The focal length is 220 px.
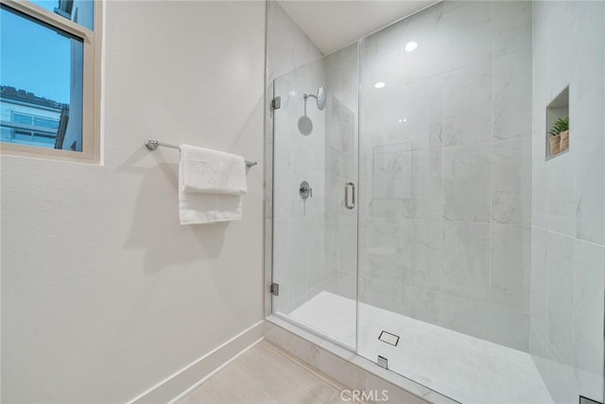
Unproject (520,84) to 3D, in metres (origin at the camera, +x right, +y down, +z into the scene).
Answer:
(1.48, -0.80, 1.50)

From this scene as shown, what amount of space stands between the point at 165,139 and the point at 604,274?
1.88m

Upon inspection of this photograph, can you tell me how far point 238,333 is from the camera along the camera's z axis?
4.93ft

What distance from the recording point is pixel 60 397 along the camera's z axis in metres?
0.82

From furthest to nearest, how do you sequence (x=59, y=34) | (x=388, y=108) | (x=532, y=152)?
(x=388, y=108)
(x=532, y=152)
(x=59, y=34)

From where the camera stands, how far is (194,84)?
1248 millimetres

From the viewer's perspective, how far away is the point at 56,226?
81 cm

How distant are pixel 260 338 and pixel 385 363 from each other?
35.4 inches

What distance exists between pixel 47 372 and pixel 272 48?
2.22m

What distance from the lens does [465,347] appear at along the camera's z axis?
5.07ft

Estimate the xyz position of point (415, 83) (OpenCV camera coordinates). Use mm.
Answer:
(968, -1013, 1887)

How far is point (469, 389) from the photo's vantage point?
3.87 feet

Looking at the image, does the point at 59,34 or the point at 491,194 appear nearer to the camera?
the point at 59,34

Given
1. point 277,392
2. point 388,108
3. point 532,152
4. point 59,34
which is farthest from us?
point 388,108

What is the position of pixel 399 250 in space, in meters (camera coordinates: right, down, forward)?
(0.86, 0.43, 1.96)

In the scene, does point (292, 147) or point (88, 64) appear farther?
point (292, 147)

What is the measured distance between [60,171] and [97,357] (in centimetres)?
76

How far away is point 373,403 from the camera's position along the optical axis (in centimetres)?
114

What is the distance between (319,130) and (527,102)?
1.45 metres

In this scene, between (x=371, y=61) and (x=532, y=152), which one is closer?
(x=532, y=152)

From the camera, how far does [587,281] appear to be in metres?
0.86

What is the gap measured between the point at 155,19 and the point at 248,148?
79 centimetres

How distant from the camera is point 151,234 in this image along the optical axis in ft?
3.52
